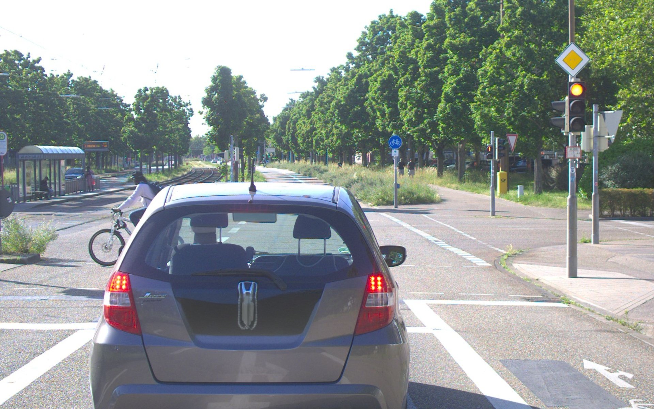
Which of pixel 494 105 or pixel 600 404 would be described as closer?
pixel 600 404

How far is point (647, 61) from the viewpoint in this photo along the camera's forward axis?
54580 mm

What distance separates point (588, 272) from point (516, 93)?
33.5m

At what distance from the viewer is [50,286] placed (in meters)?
17.0

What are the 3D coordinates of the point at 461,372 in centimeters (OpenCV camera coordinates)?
(112, 140, 957)

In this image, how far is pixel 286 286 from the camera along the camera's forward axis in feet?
23.5

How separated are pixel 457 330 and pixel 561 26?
43.0 metres

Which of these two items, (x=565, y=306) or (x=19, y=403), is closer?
(x=19, y=403)

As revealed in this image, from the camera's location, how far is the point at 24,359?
10.0 metres

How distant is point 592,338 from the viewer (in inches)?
473

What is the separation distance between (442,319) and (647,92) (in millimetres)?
44058

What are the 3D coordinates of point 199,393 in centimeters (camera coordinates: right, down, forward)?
(-62, 96, 580)

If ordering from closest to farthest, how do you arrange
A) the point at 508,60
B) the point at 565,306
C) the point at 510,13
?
the point at 565,306
the point at 508,60
the point at 510,13

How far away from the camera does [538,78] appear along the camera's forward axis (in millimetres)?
51355

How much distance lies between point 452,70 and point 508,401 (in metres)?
68.0

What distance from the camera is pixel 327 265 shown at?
7200mm

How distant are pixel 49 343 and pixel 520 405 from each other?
5.00 meters

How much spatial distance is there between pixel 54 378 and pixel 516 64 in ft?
164

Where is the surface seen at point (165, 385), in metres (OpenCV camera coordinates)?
(-0.78, 0.90, 5.72)

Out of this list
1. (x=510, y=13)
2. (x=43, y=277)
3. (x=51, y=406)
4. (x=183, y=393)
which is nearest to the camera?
(x=183, y=393)

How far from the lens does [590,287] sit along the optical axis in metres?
17.6

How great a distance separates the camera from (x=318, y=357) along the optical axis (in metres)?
5.71
